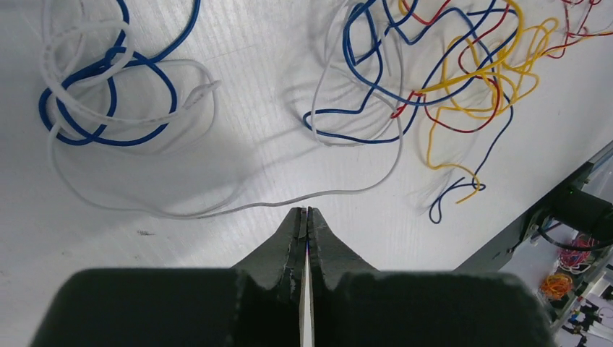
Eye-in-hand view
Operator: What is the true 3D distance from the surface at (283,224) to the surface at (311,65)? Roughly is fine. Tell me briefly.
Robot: Roughly 8 cm in a straight line.
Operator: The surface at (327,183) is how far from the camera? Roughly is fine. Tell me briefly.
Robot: Somewhere near 20 cm.
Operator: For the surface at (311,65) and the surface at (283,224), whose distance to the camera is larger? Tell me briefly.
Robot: That would be the surface at (311,65).
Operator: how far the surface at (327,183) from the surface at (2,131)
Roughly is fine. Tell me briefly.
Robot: Just about 15 cm.
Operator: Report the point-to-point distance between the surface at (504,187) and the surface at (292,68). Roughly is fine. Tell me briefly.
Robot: That's roughly 34 cm.
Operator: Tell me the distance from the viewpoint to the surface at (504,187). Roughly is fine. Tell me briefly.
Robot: About 37 cm from the camera.
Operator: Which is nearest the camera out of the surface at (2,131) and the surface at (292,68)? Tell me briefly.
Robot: It looks like the surface at (2,131) is nearer.
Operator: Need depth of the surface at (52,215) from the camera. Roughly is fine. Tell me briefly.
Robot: 12 cm, roughly.
